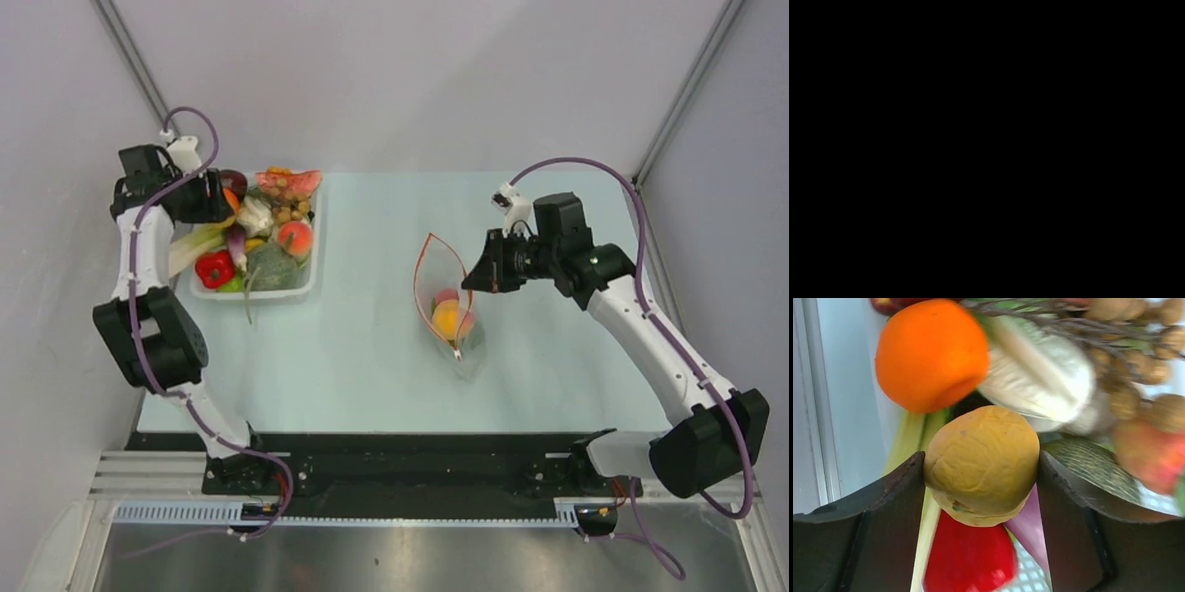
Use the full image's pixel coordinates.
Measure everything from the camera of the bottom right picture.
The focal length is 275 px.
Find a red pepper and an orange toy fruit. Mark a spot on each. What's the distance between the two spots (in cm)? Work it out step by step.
Red pepper: at (970, 553), depth ≈ 18.8 cm
Orange toy fruit: at (932, 353), depth ≈ 14.8 cm
Difference in the image plane ≈ 12.8 cm
Depth difference = 18.8 - 14.8 = 4.0 cm
Distance = √(difference in the image plane² + depth difference²) = √(12.8² + 4.0²) = 13.4 cm
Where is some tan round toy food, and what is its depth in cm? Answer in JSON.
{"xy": [981, 461], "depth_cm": 12.3}
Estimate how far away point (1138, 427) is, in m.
0.20
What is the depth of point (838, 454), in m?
0.30
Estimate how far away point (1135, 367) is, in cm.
19.5
